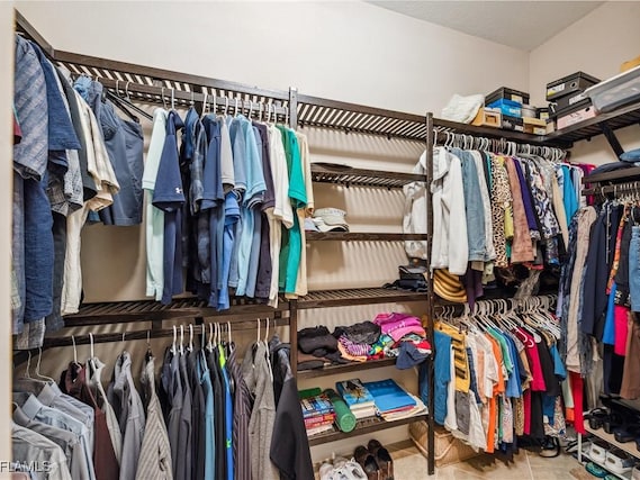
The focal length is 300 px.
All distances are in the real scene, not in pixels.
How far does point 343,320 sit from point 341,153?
3.31ft

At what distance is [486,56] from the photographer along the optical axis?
6.92 ft

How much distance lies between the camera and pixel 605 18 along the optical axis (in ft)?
5.77

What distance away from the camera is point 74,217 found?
993mm

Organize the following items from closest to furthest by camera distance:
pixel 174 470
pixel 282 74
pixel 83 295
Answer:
1. pixel 174 470
2. pixel 83 295
3. pixel 282 74

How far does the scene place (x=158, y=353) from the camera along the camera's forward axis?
4.84 feet

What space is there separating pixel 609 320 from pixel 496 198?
2.49ft

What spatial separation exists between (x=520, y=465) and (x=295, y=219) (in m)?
1.84

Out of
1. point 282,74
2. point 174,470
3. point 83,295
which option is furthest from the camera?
point 282,74

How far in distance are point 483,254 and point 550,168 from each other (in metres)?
0.78

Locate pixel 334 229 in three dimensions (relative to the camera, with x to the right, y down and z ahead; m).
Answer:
(0.08, -0.05, 1.52)

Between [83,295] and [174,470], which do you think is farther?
[83,295]

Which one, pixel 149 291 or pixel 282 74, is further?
pixel 282 74

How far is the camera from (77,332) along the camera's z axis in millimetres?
1303

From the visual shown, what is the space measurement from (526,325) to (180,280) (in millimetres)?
1864

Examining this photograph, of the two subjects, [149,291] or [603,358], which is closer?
[149,291]

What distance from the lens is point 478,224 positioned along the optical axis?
4.80 feet

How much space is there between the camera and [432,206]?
1.59 metres

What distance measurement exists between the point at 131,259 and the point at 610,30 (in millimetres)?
3003

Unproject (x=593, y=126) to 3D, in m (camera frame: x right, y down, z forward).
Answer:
(1.58, -0.66, 1.65)

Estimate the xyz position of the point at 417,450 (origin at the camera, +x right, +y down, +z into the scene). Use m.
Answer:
(0.59, 1.26, 1.76)

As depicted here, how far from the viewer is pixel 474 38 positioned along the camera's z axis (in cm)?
208

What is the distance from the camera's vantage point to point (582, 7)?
5.95 ft
